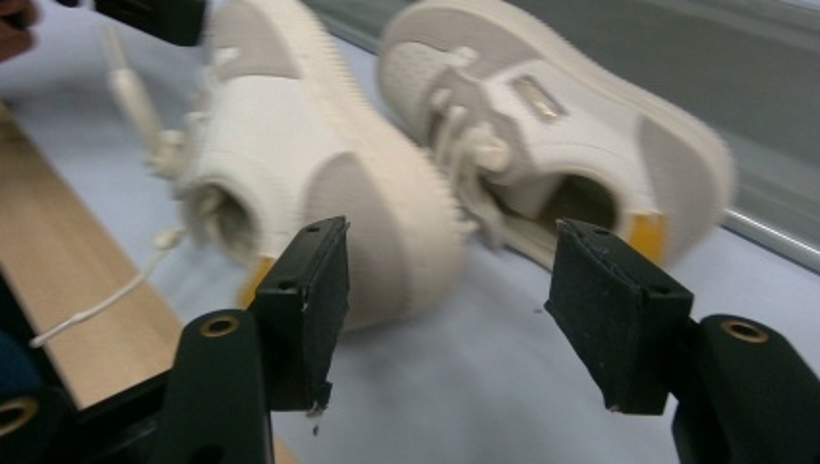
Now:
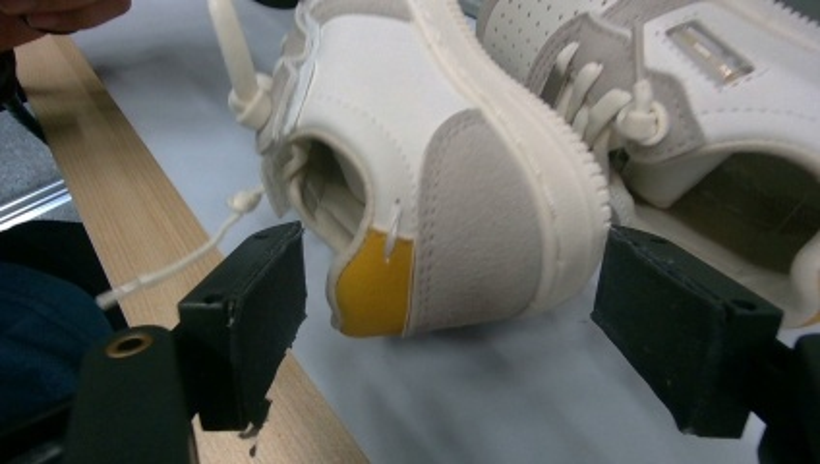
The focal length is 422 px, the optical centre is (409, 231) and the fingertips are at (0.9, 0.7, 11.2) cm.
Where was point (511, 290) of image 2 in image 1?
[386, 295]
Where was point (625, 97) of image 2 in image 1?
[481, 133]
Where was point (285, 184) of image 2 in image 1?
[202, 221]
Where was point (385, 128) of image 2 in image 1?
[273, 173]
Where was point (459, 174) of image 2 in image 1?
[334, 207]
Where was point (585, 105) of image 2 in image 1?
[456, 139]
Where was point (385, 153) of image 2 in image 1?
[273, 194]
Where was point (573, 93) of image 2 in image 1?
[447, 129]
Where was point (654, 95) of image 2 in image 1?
[496, 133]
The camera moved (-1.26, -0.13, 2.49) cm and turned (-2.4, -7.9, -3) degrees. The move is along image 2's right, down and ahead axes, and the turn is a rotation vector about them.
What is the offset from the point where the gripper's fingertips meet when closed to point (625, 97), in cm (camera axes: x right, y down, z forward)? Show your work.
In image 1: (481, 133)
Lens distortion: small
Without the rotation = (481, 133) rotated by (2.4, 7.9, 3) degrees = (550, 116)
Disparity in x = 550 - 625 = -75 px
Pixels from centre = 550 - 409 = 141 px
Depth = (focal length × move right - pixels from centre × move ahead) / disparity = (422 × (-1.26) - 141 × 2.49) / (-75) = (-531.72 - 351.09) / (-75) = -882.81 / (-75) = 11.8 cm
Right of the camera = (x - centre x) × depth / focal length = (625 - 409) × 11.8 / 422 = 6.0 cm
Down from the camera = (y - centre y) × depth / focal length = (97 - 231) × 11.8 / 422 = -3.7 cm
From the fingertips = (right, down, depth) - fingertips = (6.0, -3.7, 11.8) - (0.9, 0.7, 11.2) = (5.1, -4.4, 0.6) cm
Between the fingers? no
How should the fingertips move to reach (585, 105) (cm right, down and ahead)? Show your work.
In image 1: (456, 139)
Lens distortion: small
Without the rotation = (456, 139) rotated by (2.4, 7.9, 3) degrees = (522, 122)
Disparity in x = 522 - 585 = -63 px
Pixels from centre = 522 - 409 = 113 px
Depth = (focal length × move right - pixels from centre × move ahead) / disparity = (422 × (-1.26) - 113 × 2.49) / (-63) = (-531.72 - 281.37) / (-63) = -813.09 / (-63) = 12.9 cm
Right of the camera = (x - centre x) × depth / focal length = (585 - 409) × 12.9 / 422 = 5.4 cm
Down from the camera = (y - centre y) × depth / focal length = (105 - 231) × 12.9 / 422 = -3.9 cm
From the fingertips = (right, down, depth) - fingertips = (5.4, -3.9, 12.9) - (0.9, 0.7, 11.2) = (4.5, -4.6, 1.7) cm
Between the fingers? no
